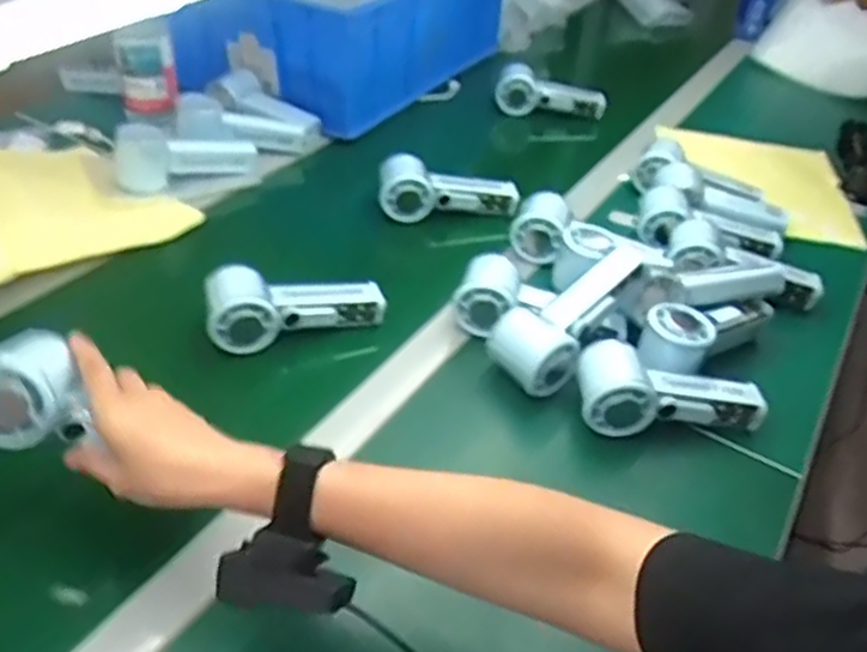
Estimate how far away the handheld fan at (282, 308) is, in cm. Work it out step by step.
Endpoints: (205, 308), (387, 308)
Real span ≈ 15.9 cm
Span in pixels = 387 − 205 = 182 px
Focal length ≈ 780 px
Distance = focal length × real span ÷ span in pixels = 780 × 15.9 ÷ 182 = 68.1 cm
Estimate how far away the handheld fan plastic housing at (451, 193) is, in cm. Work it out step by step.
Endpoints: (379, 171), (516, 209)
Real span ≈ 15.9 cm
Span in pixels = √((516 − 379)² + (209 − 171)²) = 142 px
Distance = focal length × real span ÷ span in pixels = 780 × 15.9 ÷ 142 = 87.3 cm
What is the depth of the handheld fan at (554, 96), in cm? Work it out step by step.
Endpoints: (498, 78), (602, 116)
Real span ≈ 15.9 cm
Span in pixels = √((602 − 498)² + (116 − 78)²) = 111 px
Distance = focal length × real span ÷ span in pixels = 780 × 15.9 ÷ 111 = 111.7 cm
